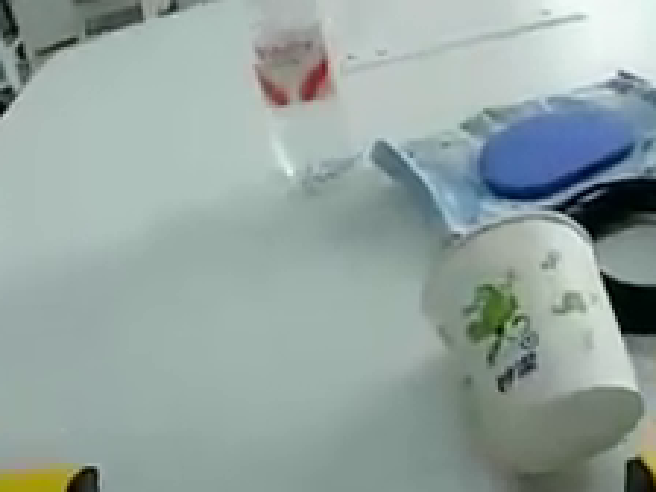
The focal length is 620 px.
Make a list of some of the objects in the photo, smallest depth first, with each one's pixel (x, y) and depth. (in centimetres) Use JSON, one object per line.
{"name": "white paper cup", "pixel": [519, 303], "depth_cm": 20.5}
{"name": "blue oval object", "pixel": [540, 156], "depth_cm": 37.3}

